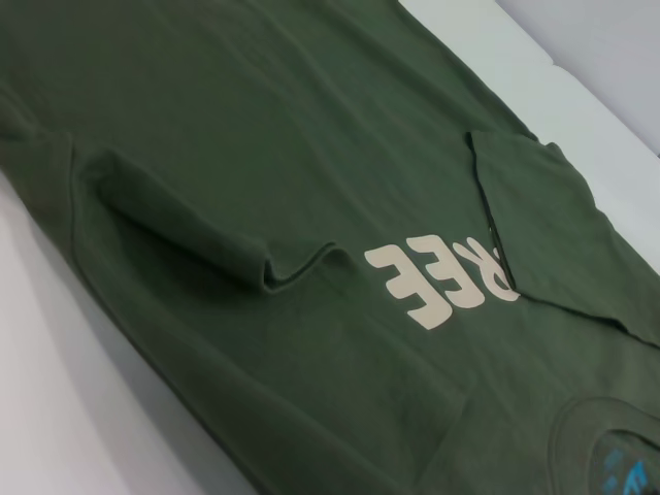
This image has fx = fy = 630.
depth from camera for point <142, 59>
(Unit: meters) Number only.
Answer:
0.351
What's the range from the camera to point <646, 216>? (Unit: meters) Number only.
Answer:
0.623
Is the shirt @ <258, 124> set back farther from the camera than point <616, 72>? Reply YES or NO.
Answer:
NO
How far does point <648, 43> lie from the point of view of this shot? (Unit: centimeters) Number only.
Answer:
79.7
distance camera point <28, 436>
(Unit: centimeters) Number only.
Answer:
19.0
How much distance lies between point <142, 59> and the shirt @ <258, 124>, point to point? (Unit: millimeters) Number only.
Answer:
72
